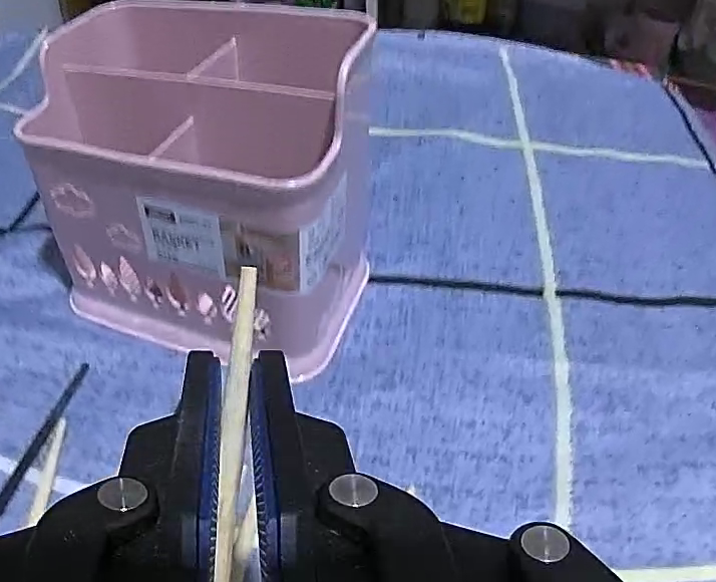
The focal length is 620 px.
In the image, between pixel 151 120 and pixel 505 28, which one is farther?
pixel 505 28

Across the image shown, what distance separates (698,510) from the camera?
231mm

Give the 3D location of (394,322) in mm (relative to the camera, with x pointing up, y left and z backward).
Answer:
(-16, -19, -311)

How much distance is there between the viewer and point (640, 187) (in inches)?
15.78

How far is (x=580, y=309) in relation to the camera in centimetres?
31.6

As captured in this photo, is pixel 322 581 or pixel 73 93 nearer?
pixel 322 581

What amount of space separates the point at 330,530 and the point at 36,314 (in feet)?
0.90

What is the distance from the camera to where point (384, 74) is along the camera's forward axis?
0.50 meters

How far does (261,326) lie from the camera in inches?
10.55

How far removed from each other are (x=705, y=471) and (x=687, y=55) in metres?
1.37

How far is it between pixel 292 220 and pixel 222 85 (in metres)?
0.07

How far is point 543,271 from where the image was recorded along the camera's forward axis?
338 millimetres

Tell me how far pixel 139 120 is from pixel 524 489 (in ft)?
0.78

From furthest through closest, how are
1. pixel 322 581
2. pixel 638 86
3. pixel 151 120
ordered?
1. pixel 638 86
2. pixel 151 120
3. pixel 322 581

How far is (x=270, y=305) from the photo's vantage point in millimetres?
257

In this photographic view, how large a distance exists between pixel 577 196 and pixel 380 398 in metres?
0.21

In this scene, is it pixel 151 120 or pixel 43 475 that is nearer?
pixel 43 475

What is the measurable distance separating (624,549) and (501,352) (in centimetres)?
11.4

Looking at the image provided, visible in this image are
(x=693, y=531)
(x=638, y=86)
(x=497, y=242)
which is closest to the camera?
(x=693, y=531)

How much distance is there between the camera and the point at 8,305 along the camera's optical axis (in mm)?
300

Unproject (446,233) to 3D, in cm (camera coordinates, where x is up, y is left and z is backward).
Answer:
(3.3, -5.3, -36.2)

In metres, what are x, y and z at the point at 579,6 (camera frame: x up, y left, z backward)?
(0.644, -0.557, -1.295)

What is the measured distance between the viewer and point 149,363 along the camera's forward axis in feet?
0.93
